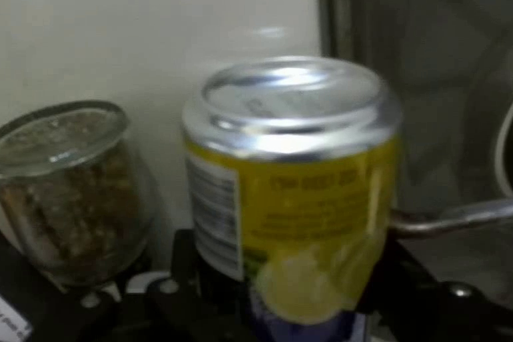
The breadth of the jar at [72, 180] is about 41mm.
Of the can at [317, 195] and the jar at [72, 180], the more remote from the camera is the jar.
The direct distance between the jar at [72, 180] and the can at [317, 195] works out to 65mm.
